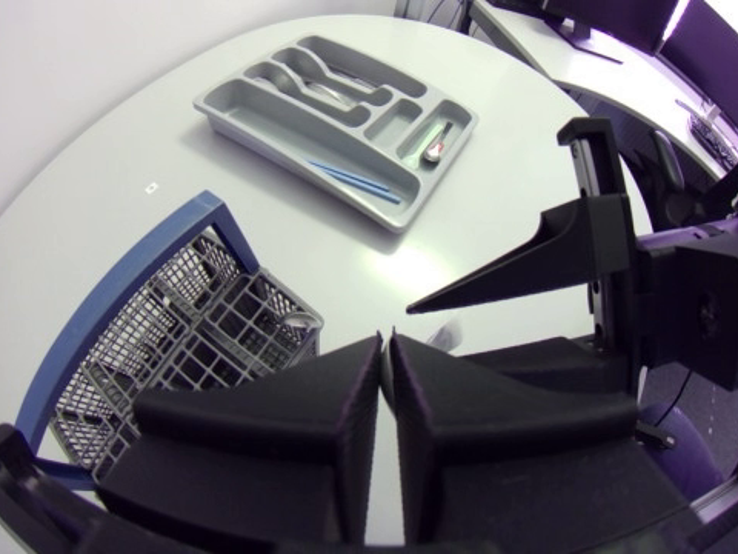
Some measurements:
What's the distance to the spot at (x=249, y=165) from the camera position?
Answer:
Roughly 44.3 cm.
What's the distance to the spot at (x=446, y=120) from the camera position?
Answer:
Roughly 53.0 cm.
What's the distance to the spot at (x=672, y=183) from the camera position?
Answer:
Roughly 67.2 cm.
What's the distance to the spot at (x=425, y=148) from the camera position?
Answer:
Roughly 48.9 cm.
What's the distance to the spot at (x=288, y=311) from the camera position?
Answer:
Roughly 25.1 cm.
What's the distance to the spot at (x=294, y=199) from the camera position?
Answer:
Roughly 42.8 cm.
